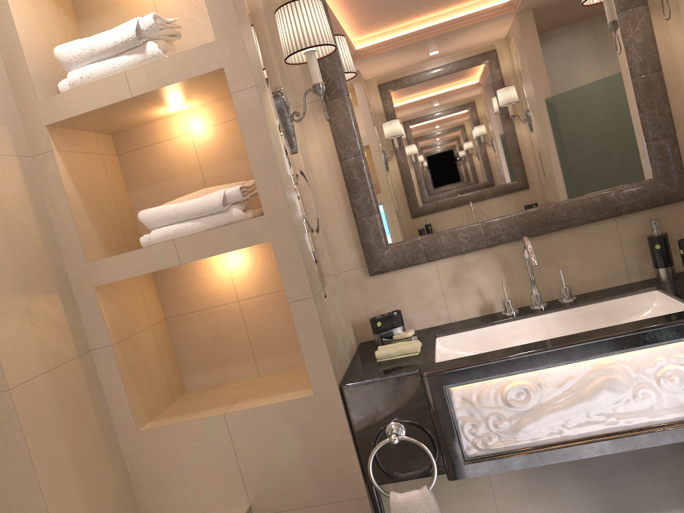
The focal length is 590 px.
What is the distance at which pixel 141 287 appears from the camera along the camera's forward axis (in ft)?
7.08

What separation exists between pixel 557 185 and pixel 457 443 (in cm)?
96

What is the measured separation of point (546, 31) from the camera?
202 centimetres

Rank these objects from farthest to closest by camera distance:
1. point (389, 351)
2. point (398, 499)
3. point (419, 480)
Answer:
point (419, 480), point (389, 351), point (398, 499)

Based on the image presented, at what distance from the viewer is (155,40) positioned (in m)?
1.82

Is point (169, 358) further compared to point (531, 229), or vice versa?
point (169, 358)

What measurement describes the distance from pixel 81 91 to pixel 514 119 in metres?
1.42

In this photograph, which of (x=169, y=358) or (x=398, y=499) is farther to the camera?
(x=169, y=358)

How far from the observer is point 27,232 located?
1755 millimetres

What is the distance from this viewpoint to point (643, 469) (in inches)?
82.0

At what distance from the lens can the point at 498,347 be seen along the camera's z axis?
205 centimetres

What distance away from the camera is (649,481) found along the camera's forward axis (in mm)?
2084

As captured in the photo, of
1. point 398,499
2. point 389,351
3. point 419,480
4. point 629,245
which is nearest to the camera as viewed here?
point 398,499

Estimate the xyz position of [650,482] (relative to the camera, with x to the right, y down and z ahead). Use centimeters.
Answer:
(108, 80, 208)

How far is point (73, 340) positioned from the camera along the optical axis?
1.84 meters

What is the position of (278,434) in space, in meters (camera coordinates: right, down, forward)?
(-0.20, 0.55, 1.84)

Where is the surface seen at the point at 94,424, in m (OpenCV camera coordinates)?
(-0.77, 0.52, 1.84)

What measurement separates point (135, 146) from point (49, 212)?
0.45 meters

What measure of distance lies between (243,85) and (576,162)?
116 cm

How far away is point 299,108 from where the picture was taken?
7.22 ft

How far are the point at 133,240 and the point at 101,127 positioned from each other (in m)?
0.41

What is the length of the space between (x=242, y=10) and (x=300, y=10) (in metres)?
0.18

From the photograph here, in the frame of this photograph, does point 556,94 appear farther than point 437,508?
Yes
